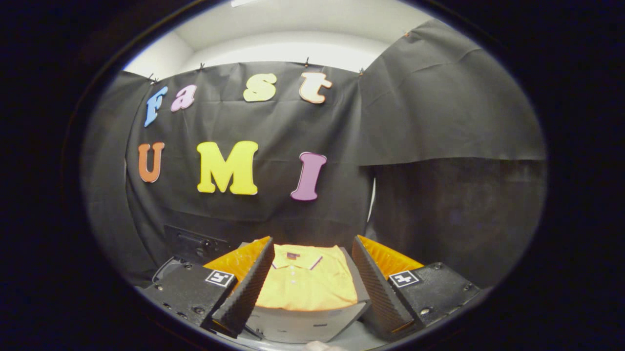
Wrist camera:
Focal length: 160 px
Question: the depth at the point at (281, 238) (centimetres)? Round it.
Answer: 83

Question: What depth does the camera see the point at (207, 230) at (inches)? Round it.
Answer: 28

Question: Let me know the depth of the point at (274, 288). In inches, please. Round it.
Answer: 10

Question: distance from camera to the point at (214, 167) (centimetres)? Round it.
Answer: 70

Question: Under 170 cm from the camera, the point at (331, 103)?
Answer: Yep

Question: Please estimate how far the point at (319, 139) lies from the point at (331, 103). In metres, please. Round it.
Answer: 0.27

